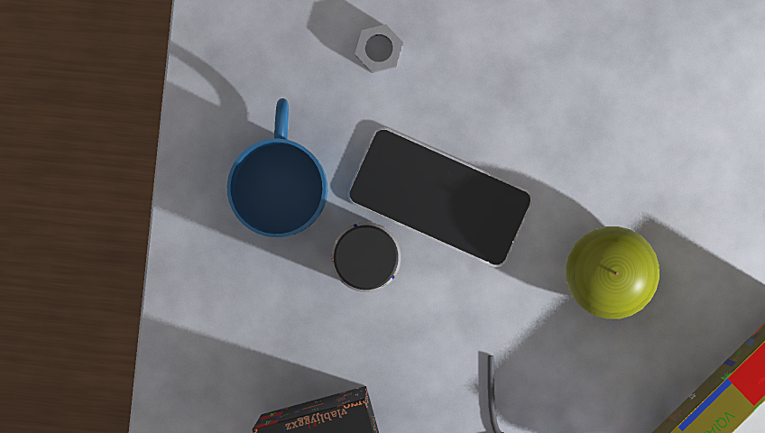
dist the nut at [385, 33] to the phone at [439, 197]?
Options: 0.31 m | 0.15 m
0.15 m
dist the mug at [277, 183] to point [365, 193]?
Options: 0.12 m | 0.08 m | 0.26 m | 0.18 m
0.08 m
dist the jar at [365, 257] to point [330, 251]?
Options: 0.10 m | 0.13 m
0.13 m
